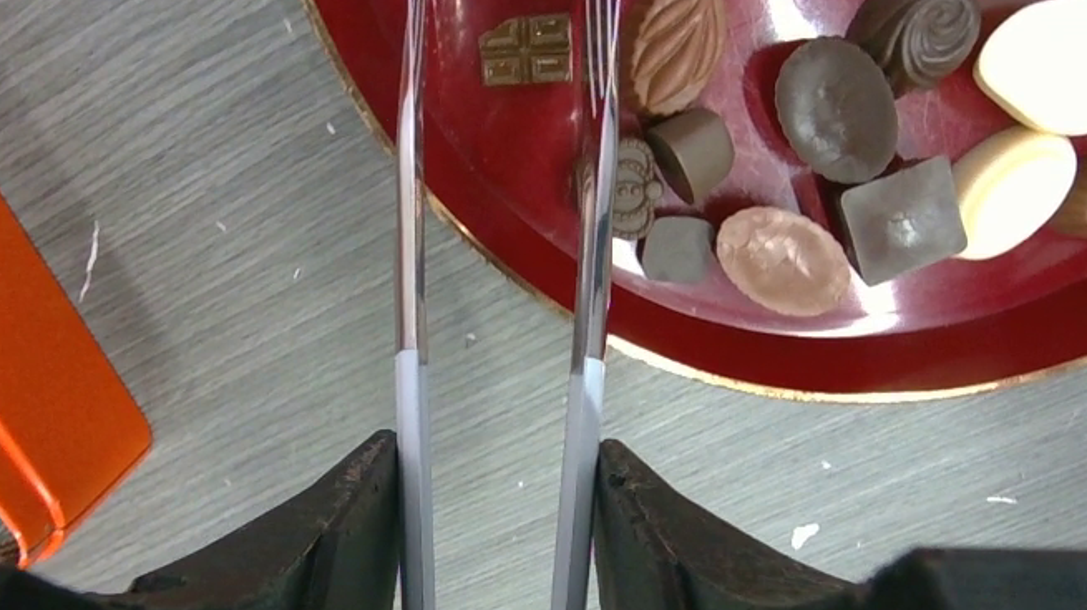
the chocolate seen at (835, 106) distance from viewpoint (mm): 171
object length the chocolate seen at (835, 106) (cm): 3.6
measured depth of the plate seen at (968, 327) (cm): 20.5
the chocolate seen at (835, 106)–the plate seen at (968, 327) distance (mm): 82
